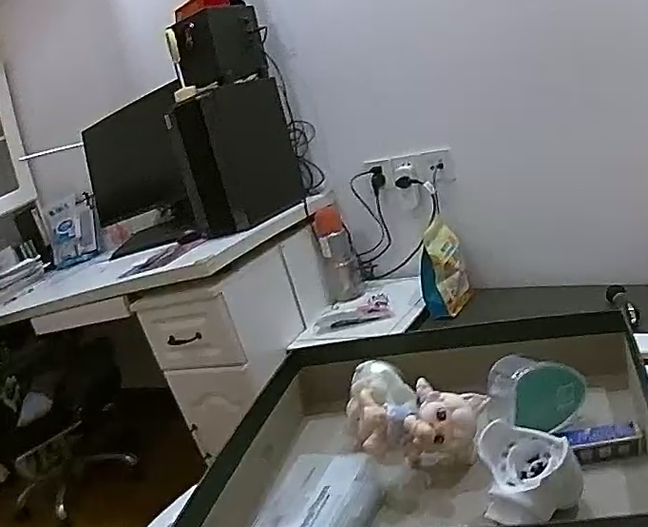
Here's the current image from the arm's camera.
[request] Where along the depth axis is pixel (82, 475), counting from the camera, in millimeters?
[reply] Looks like 2073 mm.
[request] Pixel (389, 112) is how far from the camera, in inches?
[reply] Pixel (389, 112) sits about 60.3 in away.
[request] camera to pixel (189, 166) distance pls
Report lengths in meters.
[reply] Approximately 1.455 m.
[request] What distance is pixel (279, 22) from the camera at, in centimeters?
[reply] Depth: 159.5 cm.
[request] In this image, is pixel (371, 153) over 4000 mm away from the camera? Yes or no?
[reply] No.
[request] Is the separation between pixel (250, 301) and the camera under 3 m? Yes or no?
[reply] Yes.
